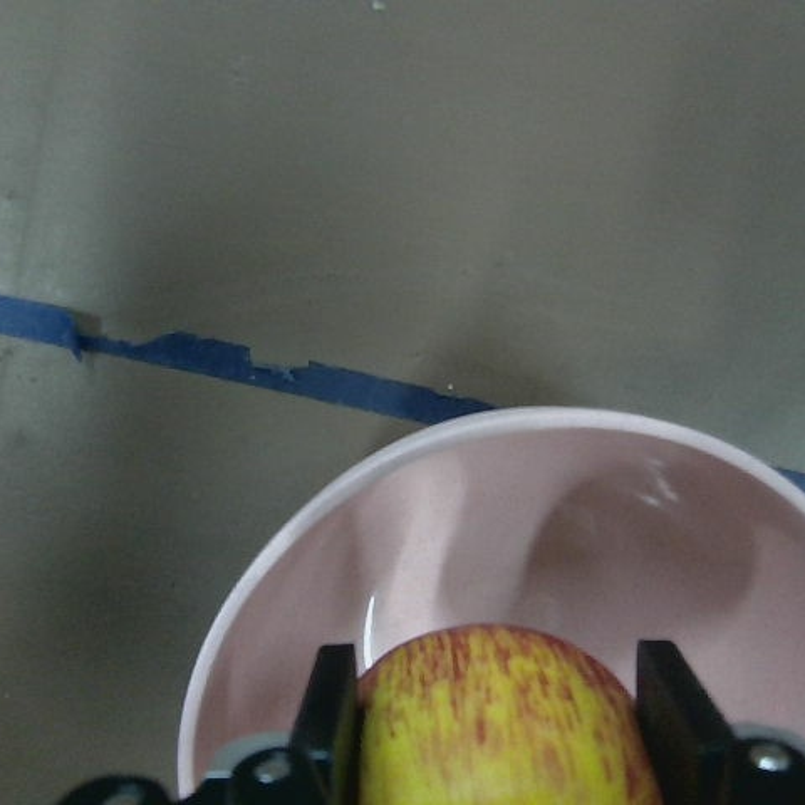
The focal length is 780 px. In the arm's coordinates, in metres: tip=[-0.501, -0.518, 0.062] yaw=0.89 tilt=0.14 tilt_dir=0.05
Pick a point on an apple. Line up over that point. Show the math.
Apple: pixel (487, 713)
Spot straight below the gripper: (458, 565)
Gap right in the image ~ -0.006 m, ignoring height (the point only appears right of the landing spot because of the viewpoint)
Gap up in the image ~ 0.013 m, ignoring height (the point only appears below the landing spot because of the viewpoint)
Image right, in the arm's axes = (cos(yaw), sin(yaw)) = (cos(0.89), sin(0.89)) = (0.629, 0.777)
Image up, in the arm's axes = (-sin(yaw), cos(yaw)) = (-0.777, 0.629)
Move = gap right * image right + gap up * image up = -0.006 * (0.629, 0.777) + 0.013 * (-0.777, 0.629) = (-0.014, 0.004) m
Goal = tip + move = (-0.501, -0.518) + (-0.014, 0.004) = (-0.515, -0.514) m
Length of the move = sqrt((-0.014)**2 + 0.004**2) = 0.015 m
Lined up before the move (within 0.02 m)? 0.015 < 0.02, so yes
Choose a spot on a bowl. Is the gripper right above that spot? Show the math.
Bowl: pixel (606, 529)
Spot straight below the gripper: (458, 565)
Gap right in the image ~ 0.041 m
Gap up in the image ~ 0.011 m
Image right, in the arm's axes = (cos(yaw), sin(yaw)) = (cos(0.89), sin(0.89)) = (0.629, 0.777)
Image up, in the arm's axes = (-sin(yaw), cos(yaw)) = (-0.777, 0.629)
Move = gap right * image right + gap up * image up = 0.041 * (0.629, 0.777) + 0.011 * (-0.777, 0.629) = (0.017, 0.039) m
Goal = tip + move = (-0.501, -0.518) + (0.017, 0.039) = (-0.484, -0.479) m
Length of the move = sqrt(0.017**2 + 0.039**2) = 0.043 m
Lined up (within 0.02 m)? 0.043 >= 0.02, so no
